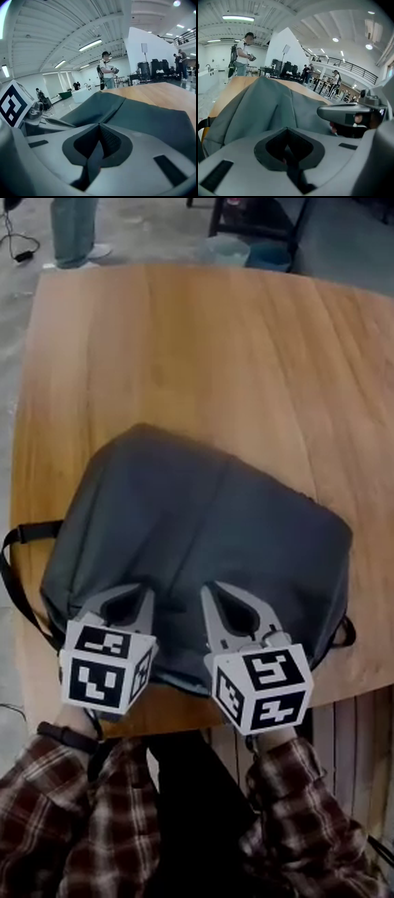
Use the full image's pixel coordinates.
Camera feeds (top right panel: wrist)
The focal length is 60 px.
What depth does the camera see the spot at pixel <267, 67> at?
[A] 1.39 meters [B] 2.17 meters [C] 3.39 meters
[A]

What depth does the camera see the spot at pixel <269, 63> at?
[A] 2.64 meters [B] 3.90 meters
[A]

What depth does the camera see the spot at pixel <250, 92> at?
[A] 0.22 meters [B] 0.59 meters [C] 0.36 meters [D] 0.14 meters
[D]

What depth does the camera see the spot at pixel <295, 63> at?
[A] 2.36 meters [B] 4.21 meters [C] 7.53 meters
[B]

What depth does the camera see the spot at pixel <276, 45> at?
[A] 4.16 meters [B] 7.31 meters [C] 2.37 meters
[C]

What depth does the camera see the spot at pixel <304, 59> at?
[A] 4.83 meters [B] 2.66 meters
[A]

